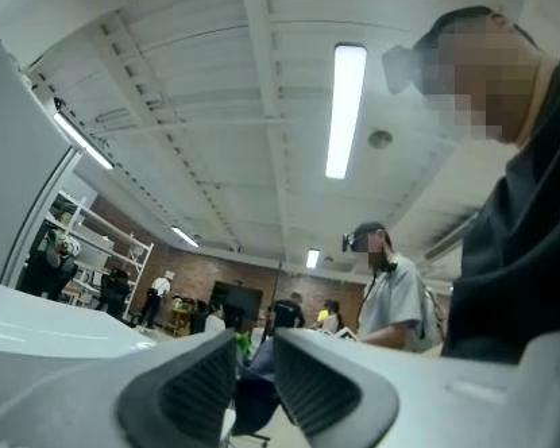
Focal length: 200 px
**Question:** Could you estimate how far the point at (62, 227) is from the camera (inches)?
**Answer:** about 74.0 inches

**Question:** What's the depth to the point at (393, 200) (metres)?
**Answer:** about 2.762 metres

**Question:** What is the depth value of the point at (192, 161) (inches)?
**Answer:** about 106.2 inches

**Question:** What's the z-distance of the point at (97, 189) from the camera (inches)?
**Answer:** about 111.4 inches

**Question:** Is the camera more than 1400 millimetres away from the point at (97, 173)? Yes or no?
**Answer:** yes

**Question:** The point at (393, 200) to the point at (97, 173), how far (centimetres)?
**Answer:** about 481.9 centimetres

